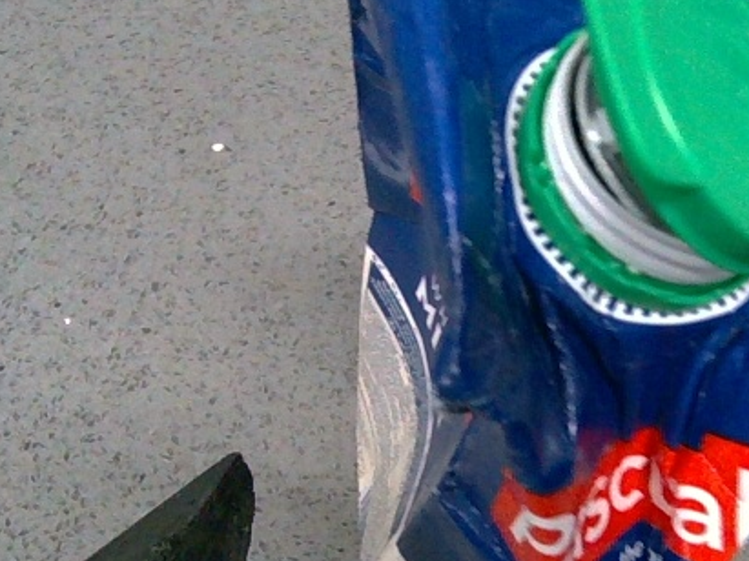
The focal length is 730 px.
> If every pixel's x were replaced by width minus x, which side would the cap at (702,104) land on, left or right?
left
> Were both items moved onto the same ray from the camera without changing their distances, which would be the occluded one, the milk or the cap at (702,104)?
the milk
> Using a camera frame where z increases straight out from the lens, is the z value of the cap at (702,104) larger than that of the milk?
no
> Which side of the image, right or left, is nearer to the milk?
right
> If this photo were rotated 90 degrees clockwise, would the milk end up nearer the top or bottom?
bottom
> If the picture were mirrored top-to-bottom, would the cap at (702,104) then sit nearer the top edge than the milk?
no
